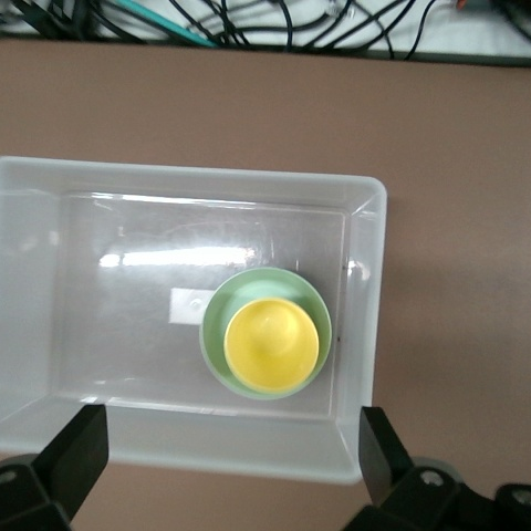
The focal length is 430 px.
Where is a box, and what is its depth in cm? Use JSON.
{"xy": [69, 299], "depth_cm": 43.9}
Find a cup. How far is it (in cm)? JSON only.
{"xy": [271, 343], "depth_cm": 36.8}
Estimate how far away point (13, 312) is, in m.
0.383
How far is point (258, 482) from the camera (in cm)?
43.2
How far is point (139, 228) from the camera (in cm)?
43.6
